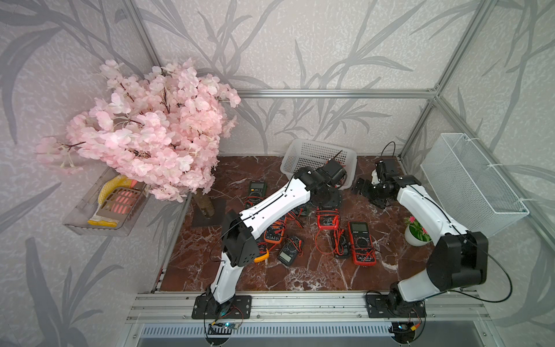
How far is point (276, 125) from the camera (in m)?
1.126
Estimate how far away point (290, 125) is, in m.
1.129
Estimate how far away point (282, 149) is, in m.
1.246
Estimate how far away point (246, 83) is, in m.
0.948
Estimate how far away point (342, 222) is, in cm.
96.7
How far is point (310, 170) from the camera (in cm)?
58.4
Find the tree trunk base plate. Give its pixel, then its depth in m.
(218, 217), 0.977 m
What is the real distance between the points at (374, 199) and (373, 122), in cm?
51.8
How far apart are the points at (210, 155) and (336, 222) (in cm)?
47.1
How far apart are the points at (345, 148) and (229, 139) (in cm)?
63.9
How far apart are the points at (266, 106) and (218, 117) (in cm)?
44.8
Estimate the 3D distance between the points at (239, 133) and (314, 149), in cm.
41.5
